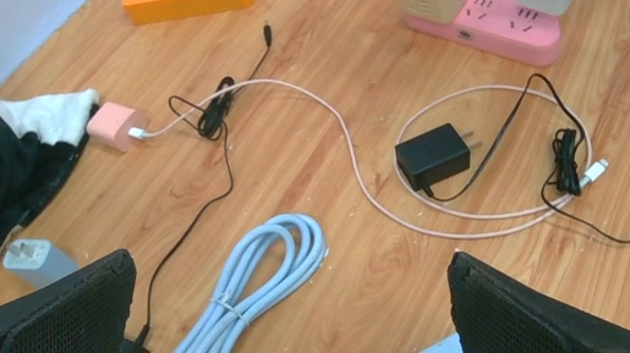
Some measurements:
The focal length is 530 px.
- Compute the distance from the fingertips to the plug at pixel x=433, y=154.
[A] 29 cm [B] 60 cm
- [A] 29 cm
